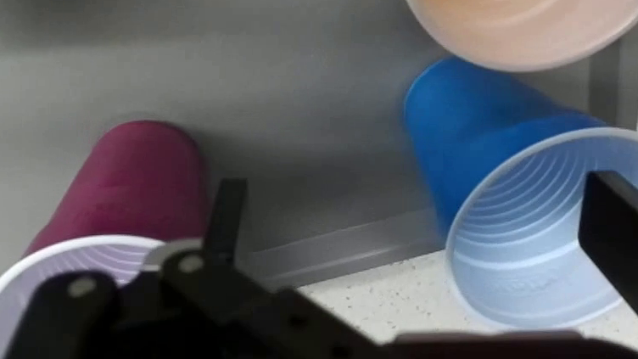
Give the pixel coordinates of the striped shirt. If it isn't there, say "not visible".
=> not visible
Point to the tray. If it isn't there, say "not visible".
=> (174, 59)
